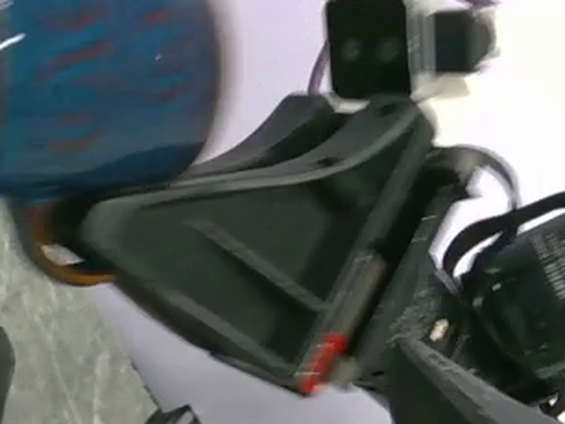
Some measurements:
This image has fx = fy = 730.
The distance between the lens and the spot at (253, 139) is 25 cm.
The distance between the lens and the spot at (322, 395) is 81 cm.
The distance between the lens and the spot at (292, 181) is 21 cm.
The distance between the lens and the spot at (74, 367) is 69 cm.
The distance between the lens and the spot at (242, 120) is 77 cm.
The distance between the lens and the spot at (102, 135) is 15 cm.
